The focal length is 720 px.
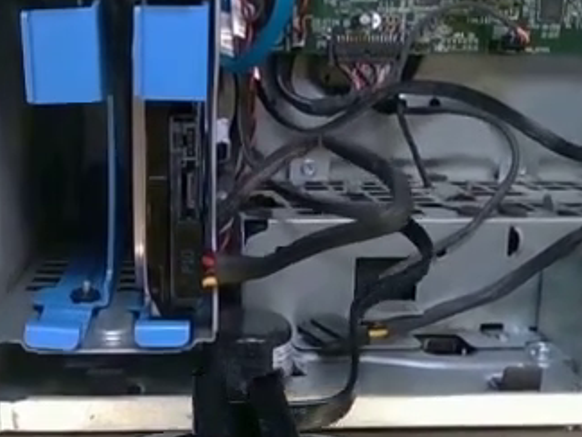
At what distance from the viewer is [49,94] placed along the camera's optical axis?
19.2cm

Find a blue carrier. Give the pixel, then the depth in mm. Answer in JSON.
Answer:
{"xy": [61, 54], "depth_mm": 191}

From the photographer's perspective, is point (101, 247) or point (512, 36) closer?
point (101, 247)

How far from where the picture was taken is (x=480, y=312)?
29.3cm

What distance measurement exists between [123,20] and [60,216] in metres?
0.14

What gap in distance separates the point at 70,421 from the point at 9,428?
1.8cm

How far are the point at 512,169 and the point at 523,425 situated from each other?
0.17 m

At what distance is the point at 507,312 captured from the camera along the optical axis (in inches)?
11.61

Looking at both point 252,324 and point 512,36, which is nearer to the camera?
point 252,324

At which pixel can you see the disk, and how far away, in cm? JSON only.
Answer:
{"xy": [191, 195], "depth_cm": 21.1}

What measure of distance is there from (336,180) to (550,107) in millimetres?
117

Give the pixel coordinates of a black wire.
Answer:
[232, 265]

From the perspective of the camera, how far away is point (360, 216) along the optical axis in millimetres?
273

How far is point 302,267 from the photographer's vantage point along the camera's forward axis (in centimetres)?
27.6

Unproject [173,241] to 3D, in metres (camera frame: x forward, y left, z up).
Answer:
(0.210, 0.035, -0.007)

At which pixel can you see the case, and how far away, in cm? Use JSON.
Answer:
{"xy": [466, 414], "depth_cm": 22.3}

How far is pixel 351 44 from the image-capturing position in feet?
1.11

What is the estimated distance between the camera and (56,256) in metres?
0.28

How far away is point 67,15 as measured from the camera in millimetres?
188

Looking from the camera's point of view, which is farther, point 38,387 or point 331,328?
point 331,328

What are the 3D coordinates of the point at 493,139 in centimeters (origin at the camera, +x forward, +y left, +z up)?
(37.7, -10.0, 4.0)
